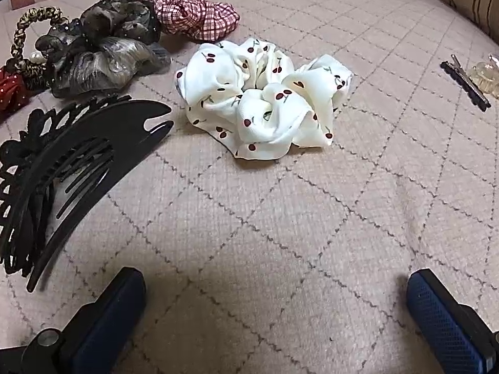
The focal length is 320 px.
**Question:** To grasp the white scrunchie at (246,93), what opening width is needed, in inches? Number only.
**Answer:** 3.0

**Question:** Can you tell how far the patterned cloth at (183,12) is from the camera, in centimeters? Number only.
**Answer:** 19.5

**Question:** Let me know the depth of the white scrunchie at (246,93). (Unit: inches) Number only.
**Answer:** 5.6

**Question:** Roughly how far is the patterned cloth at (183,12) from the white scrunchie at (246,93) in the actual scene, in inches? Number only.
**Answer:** 4.2

